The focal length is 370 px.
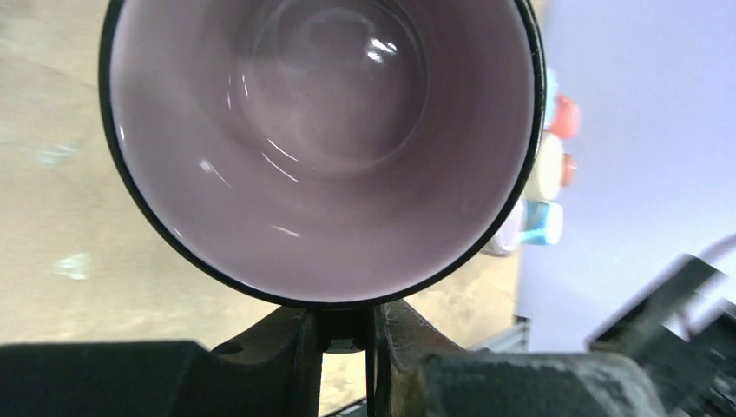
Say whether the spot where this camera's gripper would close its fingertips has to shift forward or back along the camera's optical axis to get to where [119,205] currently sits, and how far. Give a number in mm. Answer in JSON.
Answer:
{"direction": "forward", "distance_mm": 101}

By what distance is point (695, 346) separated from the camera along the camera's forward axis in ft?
0.81

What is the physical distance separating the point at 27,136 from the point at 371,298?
0.24 m

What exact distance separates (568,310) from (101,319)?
0.81 m

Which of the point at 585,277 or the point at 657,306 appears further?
the point at 585,277

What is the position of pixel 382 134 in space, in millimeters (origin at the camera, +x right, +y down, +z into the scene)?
(3, -28, 133)

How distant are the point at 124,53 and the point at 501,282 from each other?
75.4 cm

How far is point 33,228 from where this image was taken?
217mm

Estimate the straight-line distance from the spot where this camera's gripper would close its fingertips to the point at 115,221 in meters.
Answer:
0.19

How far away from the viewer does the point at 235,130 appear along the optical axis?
0.11 metres

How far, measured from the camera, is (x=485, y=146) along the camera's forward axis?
0.308 feet

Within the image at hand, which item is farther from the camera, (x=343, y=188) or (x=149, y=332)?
(x=149, y=332)

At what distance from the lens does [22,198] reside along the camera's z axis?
0.698 ft

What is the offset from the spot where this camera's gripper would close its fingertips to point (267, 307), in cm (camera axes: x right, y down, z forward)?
(-8.9, 6.2, 19.2)

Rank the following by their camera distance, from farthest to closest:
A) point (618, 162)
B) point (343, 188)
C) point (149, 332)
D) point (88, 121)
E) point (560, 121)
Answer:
point (618, 162)
point (560, 121)
point (149, 332)
point (88, 121)
point (343, 188)

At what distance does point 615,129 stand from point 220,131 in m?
0.83

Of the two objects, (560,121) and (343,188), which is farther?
(560,121)

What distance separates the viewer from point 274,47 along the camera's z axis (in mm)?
120

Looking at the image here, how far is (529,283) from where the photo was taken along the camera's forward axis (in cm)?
84.0

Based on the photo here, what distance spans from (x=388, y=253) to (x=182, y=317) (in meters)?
0.25

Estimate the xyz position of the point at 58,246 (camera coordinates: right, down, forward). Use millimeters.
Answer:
(-194, 21, 227)

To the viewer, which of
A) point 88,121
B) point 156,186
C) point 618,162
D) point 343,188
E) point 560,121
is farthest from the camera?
point 618,162

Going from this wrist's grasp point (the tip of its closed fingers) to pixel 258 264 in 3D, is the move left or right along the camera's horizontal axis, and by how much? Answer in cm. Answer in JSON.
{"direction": "left", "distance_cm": 2.1}

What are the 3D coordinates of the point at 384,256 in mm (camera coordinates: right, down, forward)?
(3, 12, 99)

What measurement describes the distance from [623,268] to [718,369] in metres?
0.55

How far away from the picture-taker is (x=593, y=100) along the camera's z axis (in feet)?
2.50

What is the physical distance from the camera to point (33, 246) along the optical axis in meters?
0.22
